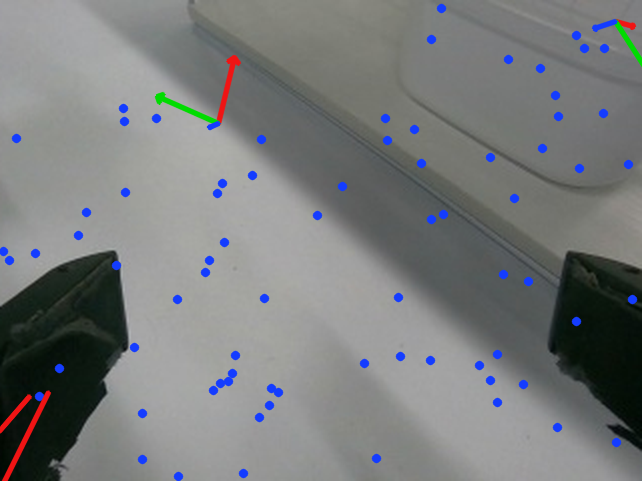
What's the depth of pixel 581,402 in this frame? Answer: 15.5 cm.
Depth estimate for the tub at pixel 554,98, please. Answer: 16.4 cm.
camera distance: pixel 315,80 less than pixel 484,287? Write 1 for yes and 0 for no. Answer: 0
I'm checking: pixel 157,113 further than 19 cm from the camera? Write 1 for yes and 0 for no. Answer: 1
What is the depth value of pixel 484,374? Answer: 16.0 cm.
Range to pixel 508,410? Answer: 15.3 cm.
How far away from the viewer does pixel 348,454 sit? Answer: 14.4 cm.
